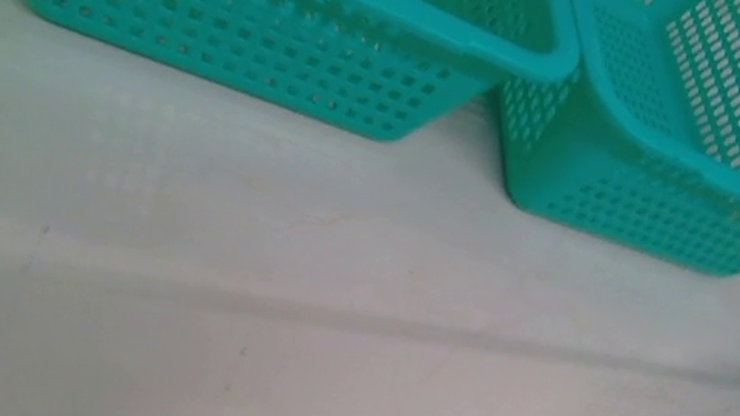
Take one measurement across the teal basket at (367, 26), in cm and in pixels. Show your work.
Real size ≈ 22.0 cm
Edges: (75, 29), (573, 29)
Apparent size = 573 − 75 = 498 px
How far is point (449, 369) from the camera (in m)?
0.29
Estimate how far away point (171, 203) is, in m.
0.26
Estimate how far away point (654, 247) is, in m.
0.39
